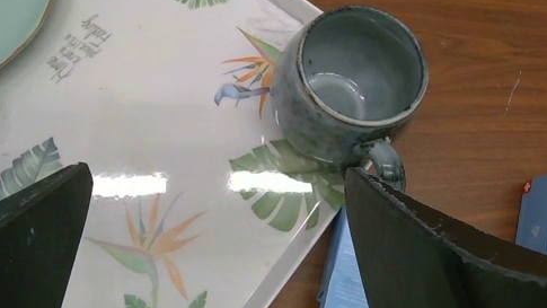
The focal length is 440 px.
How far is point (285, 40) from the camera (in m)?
0.361
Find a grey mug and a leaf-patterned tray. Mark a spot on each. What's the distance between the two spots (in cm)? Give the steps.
Grey mug: at (352, 72), depth ≈ 33.4 cm
Leaf-patterned tray: at (141, 81), depth ≈ 34.3 cm
Gap across the image ≈ 16.2 cm
Depth gap = 34.3 − 33.4 = 0.9 cm
Total distance = √(gap across the image² + depth gap²) = √(16.2² + 0.9²) = 16.2 cm
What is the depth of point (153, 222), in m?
0.307
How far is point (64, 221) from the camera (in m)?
0.125
